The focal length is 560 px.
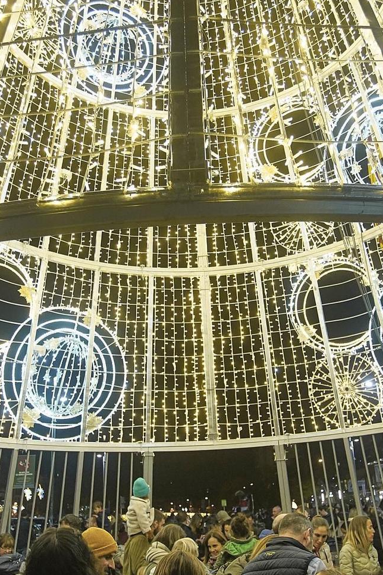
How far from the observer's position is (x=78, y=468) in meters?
8.34

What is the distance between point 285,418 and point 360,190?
618cm

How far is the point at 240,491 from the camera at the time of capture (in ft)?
33.1

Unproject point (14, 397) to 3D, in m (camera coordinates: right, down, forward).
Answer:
(-2.63, 1.65, 8.48)

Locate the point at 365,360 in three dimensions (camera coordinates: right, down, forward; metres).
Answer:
(2.78, 1.16, 8.78)

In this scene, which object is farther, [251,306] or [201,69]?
[251,306]

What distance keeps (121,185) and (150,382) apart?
135 inches

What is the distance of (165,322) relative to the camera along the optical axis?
33.2 feet

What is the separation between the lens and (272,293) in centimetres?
1021

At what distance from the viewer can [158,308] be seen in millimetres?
10303

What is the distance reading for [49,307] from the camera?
29.8 ft

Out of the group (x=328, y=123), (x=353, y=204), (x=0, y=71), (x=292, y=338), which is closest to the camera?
(x=353, y=204)

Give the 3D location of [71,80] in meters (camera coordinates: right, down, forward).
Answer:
(-1.33, -2.31, 6.21)

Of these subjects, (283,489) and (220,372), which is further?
(220,372)

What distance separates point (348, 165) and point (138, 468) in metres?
6.04

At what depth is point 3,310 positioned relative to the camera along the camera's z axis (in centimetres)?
891

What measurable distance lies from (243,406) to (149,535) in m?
3.85

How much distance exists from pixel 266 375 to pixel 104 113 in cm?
573

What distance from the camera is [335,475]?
8586 mm

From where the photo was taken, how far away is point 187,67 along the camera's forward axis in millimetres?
4143

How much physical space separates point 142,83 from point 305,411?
222 inches

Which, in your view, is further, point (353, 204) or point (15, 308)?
point (15, 308)

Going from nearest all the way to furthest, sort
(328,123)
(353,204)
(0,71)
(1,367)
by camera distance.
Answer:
(353,204), (328,123), (0,71), (1,367)
